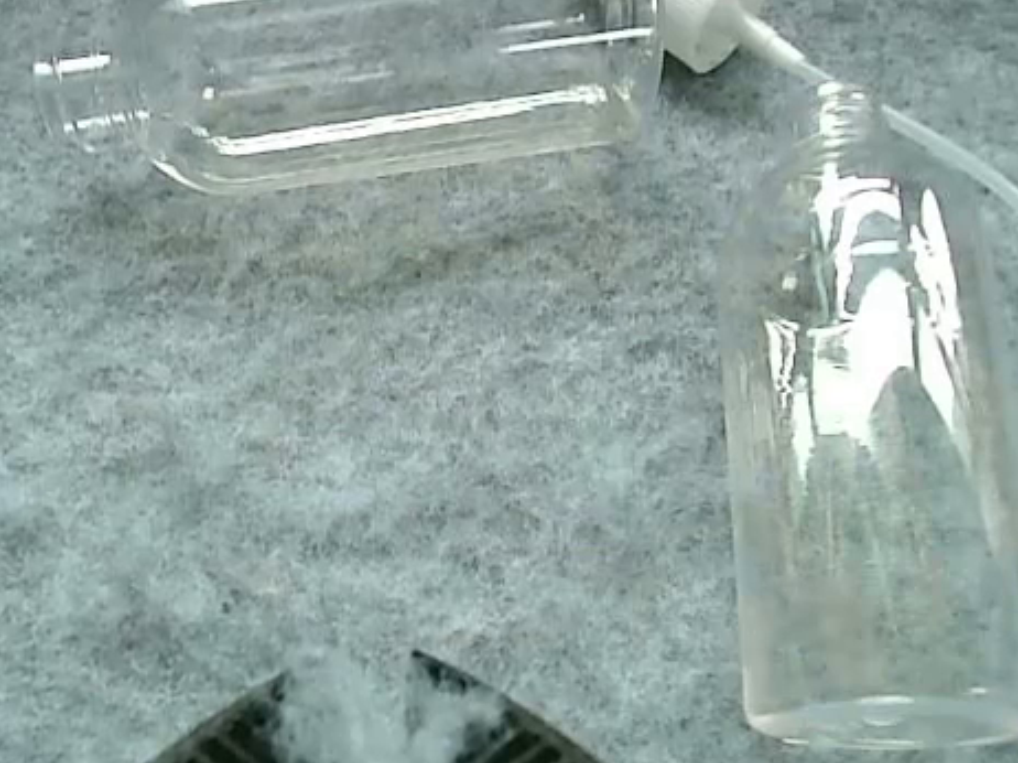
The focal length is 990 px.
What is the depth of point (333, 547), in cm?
17.4
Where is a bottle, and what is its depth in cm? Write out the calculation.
Pixel: (243, 93)
Endpoints: (38, 94), (655, 94)
Apparent span = 655 − 38 = 617 px
True span ≈ 13.0 cm
Depth = focal length × true span ÷ apparent span = 990 × 13.0 ÷ 617 = 20.9 cm
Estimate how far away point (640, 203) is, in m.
0.199
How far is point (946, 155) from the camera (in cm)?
19.8
